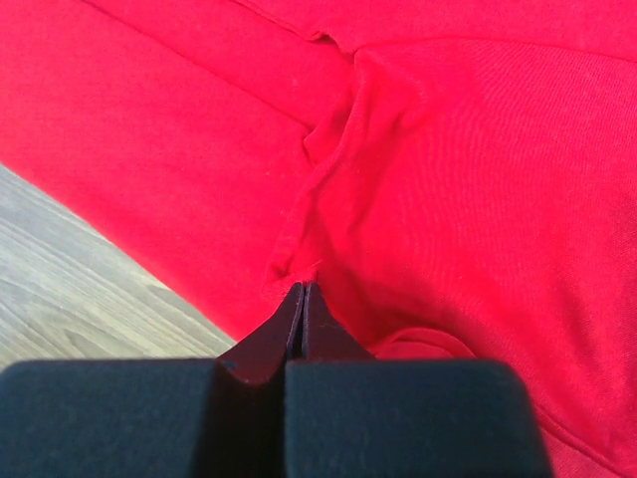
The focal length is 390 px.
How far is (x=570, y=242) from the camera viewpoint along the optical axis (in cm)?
13.9

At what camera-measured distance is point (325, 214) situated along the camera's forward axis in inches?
6.45

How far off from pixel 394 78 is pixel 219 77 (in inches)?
3.47

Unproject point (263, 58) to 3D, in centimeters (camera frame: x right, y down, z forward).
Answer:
(-2.7, -8.3, 17.8)

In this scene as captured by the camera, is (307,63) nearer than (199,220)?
Yes

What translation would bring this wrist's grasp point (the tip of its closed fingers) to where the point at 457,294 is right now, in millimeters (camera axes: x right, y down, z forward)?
(59, 1, 3)

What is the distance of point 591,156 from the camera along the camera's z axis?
134mm

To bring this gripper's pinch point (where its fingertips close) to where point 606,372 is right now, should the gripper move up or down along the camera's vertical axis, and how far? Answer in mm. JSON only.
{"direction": "down", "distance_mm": 28}

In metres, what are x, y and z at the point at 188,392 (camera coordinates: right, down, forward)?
(-0.011, 0.013, 0.033)

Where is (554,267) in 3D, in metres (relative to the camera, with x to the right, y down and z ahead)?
(0.086, 0.010, 0.143)

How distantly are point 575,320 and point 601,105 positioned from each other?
0.08 m

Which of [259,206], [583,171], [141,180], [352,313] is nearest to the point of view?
[583,171]

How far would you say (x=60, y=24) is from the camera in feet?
0.70

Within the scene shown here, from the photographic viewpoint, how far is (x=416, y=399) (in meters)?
0.03

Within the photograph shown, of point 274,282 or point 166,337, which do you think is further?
point 166,337

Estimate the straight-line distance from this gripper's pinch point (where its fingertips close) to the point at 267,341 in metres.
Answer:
0.06

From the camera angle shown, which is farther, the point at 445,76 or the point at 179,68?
the point at 179,68

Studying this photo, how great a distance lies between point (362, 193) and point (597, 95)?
0.287 ft

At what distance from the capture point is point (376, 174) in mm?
159

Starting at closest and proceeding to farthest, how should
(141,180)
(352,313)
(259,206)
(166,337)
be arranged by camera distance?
(352,313) → (259,206) → (141,180) → (166,337)

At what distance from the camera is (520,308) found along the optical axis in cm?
14.7

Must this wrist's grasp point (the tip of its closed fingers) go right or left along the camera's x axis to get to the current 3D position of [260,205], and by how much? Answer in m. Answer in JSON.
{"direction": "left", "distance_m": 0.024}

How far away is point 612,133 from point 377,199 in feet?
0.28

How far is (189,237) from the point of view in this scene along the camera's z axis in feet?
0.68

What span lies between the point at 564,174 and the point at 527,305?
0.05 m

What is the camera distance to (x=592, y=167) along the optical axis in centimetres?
13.4

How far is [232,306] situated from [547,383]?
14.6cm
